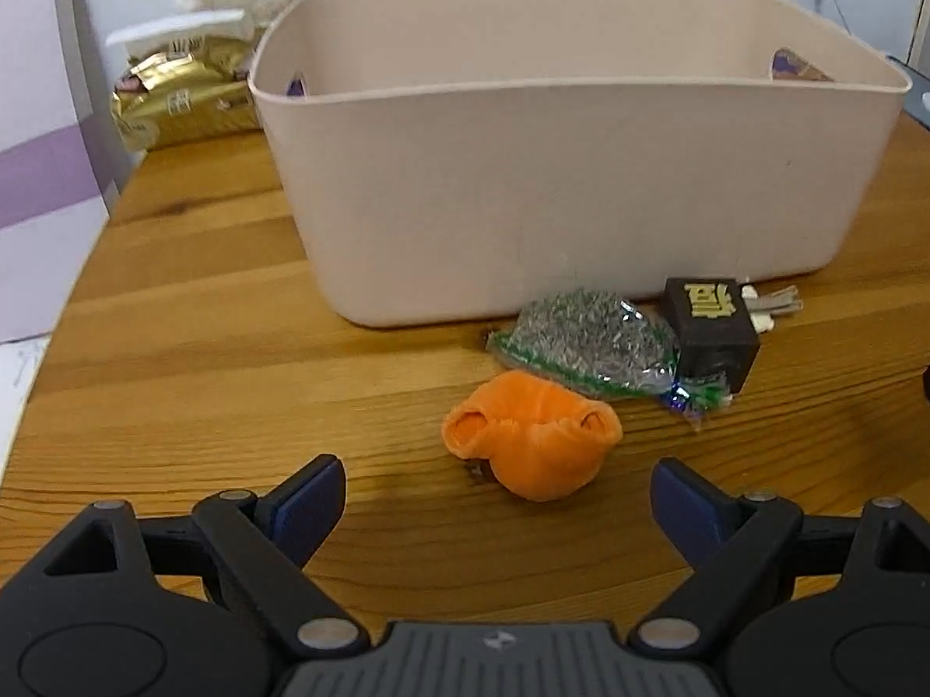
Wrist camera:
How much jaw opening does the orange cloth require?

0.052 meters

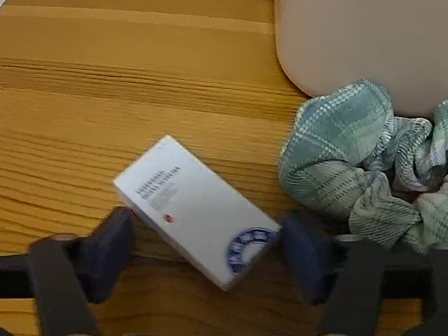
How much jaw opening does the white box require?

0.031 meters

